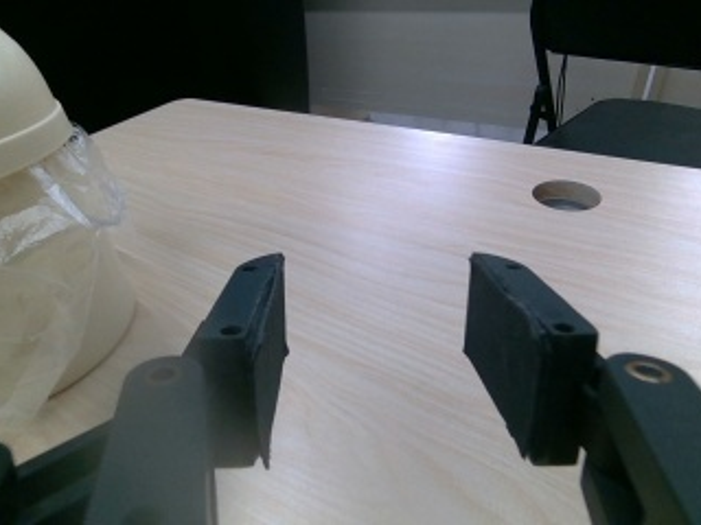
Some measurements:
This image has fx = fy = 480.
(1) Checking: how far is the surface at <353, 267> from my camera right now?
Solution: Looks like 32.2 centimeters.
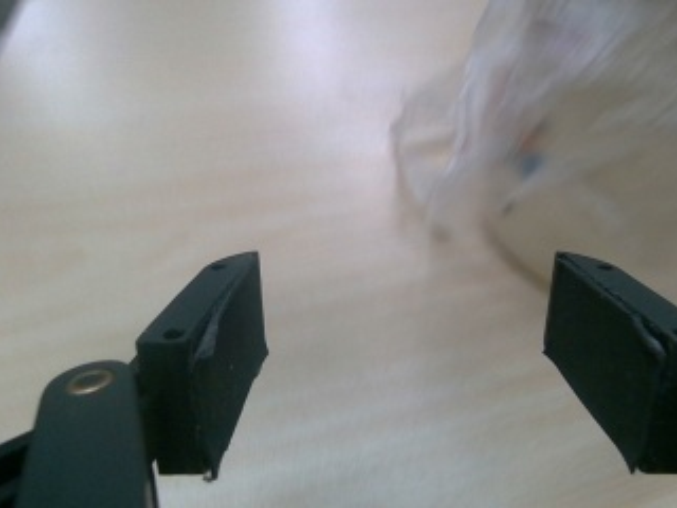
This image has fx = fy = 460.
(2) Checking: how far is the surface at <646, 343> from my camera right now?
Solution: Looks like 6.9 centimeters.
